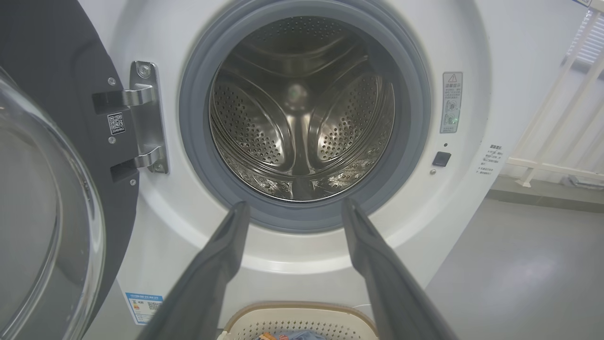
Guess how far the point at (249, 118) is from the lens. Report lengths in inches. That's 22.8 in.
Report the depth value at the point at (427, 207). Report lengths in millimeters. Roughly 368 mm from the viewpoint.
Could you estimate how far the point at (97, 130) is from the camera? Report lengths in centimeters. About 19.3 cm.
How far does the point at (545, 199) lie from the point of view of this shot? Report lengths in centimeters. About 118.1 cm.
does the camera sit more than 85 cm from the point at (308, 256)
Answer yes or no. no
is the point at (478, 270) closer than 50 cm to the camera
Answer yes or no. no
